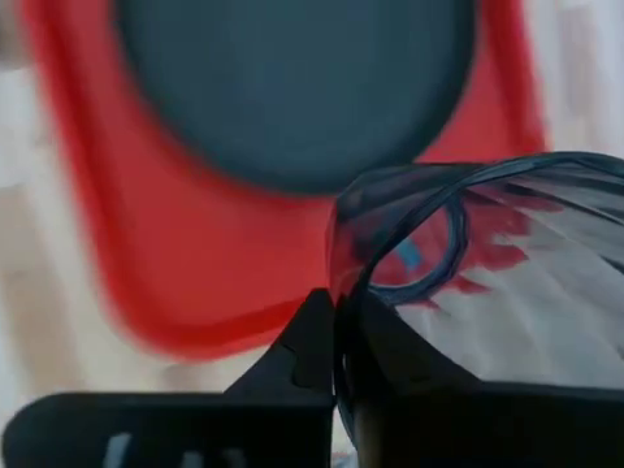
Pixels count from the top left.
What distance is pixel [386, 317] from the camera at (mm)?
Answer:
Its depth is about 86 mm.
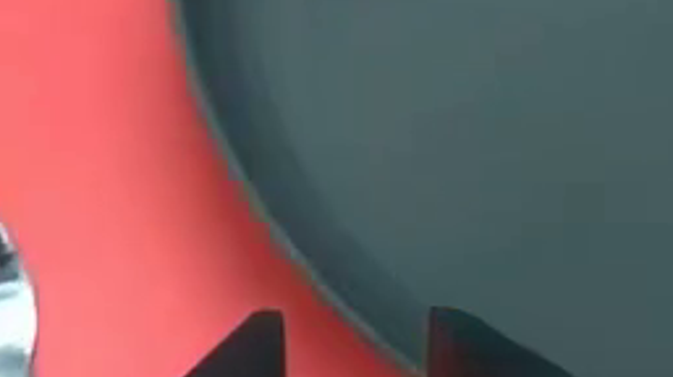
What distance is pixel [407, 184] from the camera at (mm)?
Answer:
Its depth is about 215 mm.
